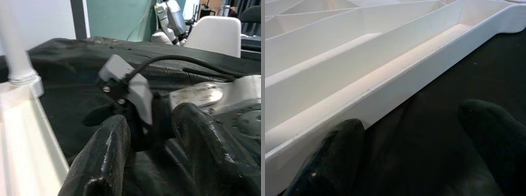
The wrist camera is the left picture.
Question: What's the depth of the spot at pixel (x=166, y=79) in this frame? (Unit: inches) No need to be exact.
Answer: 16 in

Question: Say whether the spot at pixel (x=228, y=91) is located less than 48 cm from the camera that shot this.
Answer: yep

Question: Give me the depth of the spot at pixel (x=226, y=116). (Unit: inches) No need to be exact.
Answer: 8 in

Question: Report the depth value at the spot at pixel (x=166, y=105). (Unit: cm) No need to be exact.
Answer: 21 cm

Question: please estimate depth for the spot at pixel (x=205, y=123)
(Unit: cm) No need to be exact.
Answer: 7 cm

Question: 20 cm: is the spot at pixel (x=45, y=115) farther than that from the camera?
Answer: yep

